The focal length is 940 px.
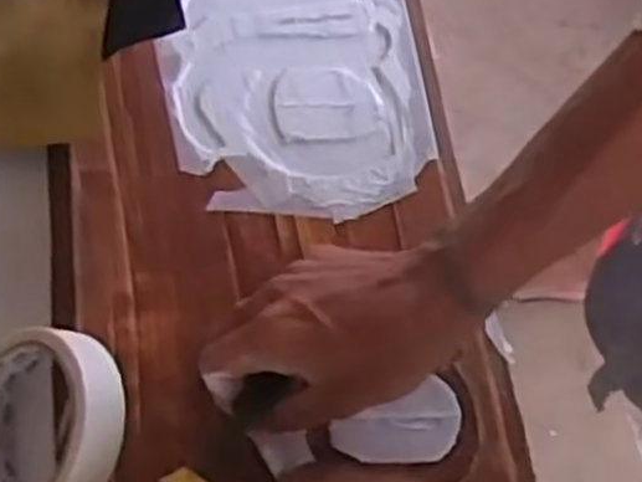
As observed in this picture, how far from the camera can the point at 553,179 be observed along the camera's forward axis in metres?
0.390

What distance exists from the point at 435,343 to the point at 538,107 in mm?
1091

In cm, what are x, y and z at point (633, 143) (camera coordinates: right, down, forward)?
(12.8, -4.0, 37.8)

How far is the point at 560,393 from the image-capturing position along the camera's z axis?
1310 millimetres

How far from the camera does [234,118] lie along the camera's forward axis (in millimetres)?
548

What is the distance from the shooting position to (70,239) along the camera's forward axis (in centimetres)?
52.5

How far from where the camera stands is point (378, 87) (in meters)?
0.553

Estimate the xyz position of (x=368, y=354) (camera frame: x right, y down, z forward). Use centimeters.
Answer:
(2.1, 5.0, 42.1)

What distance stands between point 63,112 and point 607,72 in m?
0.307

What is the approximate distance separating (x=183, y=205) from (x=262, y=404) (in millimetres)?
129

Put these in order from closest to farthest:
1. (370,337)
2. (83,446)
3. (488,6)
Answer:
1. (370,337)
2. (83,446)
3. (488,6)

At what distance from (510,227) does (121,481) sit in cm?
22.5

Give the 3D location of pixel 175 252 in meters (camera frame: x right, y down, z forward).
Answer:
(-0.079, 0.006, 0.521)

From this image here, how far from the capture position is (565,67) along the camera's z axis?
146.1 centimetres

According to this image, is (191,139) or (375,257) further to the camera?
(191,139)

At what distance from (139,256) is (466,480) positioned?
20.9cm

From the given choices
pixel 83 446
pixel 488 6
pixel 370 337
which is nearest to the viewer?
pixel 370 337

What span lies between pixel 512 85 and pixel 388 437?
1.059m

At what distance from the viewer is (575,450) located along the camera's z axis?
4.221ft

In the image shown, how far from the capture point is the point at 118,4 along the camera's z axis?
1.759ft

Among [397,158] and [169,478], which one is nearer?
[169,478]

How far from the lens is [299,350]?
427 mm

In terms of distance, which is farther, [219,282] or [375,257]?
[219,282]
